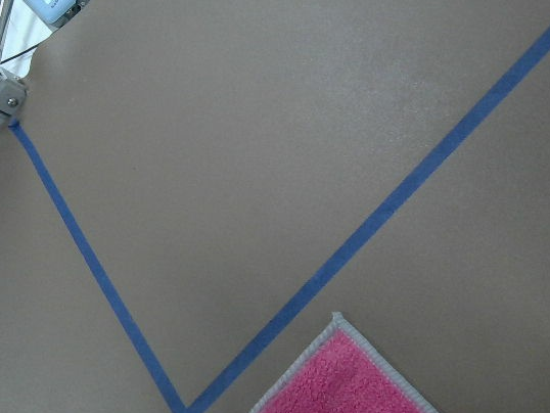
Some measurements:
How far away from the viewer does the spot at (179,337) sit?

approximately 322 mm

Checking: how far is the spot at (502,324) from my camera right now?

approximately 232 mm

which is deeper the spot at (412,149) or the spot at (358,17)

the spot at (358,17)

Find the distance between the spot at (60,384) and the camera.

approximately 359 mm

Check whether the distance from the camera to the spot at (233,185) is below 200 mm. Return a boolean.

false

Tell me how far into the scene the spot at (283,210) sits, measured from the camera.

approximately 315 mm

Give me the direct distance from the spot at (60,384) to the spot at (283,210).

approximately 218 mm

